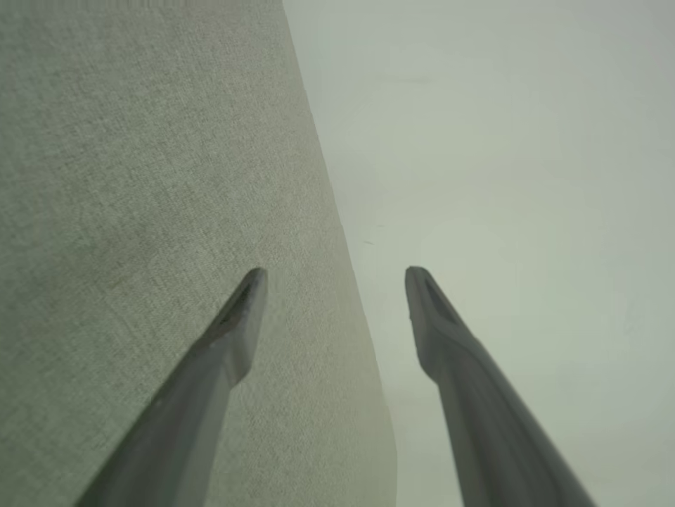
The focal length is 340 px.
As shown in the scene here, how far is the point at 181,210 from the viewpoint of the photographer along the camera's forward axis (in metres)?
0.172

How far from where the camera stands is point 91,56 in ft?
0.440

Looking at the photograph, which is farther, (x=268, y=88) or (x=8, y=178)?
(x=268, y=88)

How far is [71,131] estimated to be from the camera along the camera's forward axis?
125mm

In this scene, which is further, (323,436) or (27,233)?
(323,436)

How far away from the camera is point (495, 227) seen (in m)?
0.638

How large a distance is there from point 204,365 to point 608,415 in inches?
42.02

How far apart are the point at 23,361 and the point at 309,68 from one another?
0.570m

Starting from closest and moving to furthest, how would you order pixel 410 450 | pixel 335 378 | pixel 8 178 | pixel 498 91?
pixel 8 178, pixel 335 378, pixel 498 91, pixel 410 450

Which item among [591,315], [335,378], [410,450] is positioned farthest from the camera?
[410,450]

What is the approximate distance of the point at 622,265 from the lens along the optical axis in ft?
2.032

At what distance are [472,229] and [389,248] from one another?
0.161 meters

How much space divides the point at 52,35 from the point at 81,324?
10.7 centimetres

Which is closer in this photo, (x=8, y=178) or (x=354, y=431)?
(x=8, y=178)

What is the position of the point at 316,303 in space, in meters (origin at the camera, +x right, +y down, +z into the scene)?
(-0.020, 0.049, 0.327)

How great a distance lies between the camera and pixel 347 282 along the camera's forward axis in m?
0.459

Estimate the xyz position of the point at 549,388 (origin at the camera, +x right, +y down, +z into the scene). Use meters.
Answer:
(0.507, 0.322, 0.799)

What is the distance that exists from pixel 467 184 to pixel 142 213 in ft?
1.861

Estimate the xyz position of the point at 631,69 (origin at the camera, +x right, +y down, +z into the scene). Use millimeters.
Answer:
(417, -262, 482)

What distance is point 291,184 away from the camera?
30.1cm

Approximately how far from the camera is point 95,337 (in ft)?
0.418

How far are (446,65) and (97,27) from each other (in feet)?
1.679

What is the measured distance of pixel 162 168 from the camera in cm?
16.3
